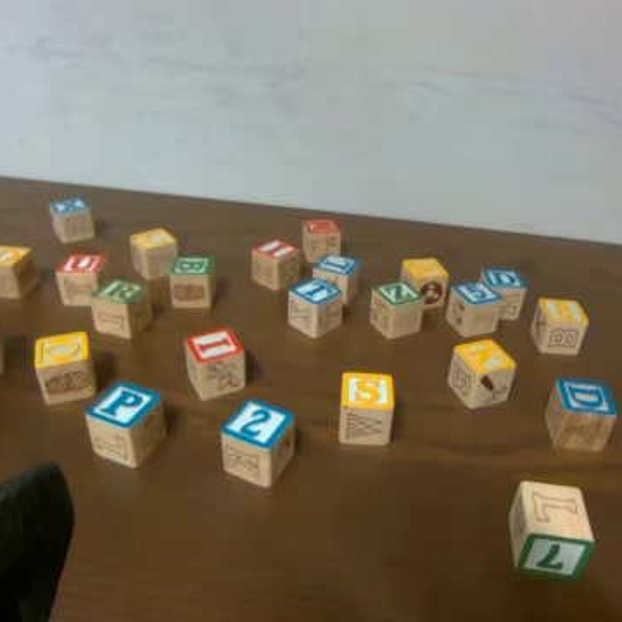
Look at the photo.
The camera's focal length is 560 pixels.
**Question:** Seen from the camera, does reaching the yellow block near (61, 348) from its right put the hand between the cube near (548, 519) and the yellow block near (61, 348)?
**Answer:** Yes.

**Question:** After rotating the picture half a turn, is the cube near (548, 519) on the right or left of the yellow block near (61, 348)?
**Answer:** Left.

